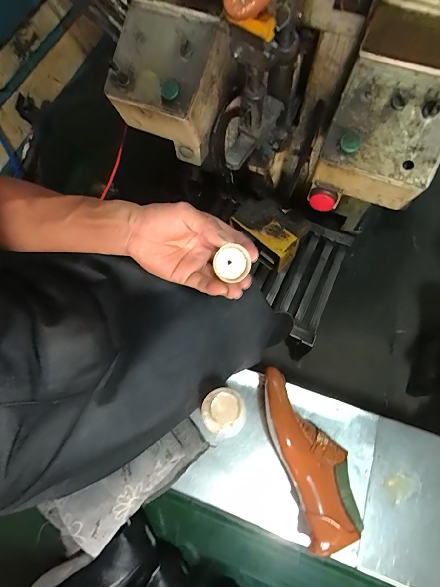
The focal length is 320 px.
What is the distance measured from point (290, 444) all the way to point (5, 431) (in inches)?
14.52

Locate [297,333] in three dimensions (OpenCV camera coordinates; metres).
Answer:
(0.263, 0.135, 1.082)

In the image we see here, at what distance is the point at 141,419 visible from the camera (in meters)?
0.415

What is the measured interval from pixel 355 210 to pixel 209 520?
1297mm

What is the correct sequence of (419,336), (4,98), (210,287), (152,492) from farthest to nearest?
(419,336) → (4,98) → (152,492) → (210,287)

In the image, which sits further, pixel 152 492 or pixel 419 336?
pixel 419 336

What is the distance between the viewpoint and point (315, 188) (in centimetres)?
83.6

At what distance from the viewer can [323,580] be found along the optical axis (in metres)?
0.494

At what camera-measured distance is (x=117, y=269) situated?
50.8 cm

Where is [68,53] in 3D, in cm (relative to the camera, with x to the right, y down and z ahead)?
(-48.3, -76.4, 102.1)

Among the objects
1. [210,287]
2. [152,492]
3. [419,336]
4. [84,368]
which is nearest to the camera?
[210,287]

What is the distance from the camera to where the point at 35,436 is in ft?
1.241

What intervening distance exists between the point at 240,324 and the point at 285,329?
57.9 cm

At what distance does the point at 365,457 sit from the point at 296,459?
0.146 metres

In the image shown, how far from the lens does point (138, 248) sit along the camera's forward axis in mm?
374

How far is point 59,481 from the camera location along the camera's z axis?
16.29 inches

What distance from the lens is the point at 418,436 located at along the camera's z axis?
53.0 cm

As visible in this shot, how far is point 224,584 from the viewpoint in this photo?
480 mm

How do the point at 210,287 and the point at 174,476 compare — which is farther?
the point at 174,476

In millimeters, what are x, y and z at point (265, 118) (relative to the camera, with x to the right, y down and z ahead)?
(102, -389, 713)

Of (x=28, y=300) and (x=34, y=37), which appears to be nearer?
(x=28, y=300)

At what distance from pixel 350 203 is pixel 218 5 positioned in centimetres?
91.5

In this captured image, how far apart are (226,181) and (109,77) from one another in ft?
1.955
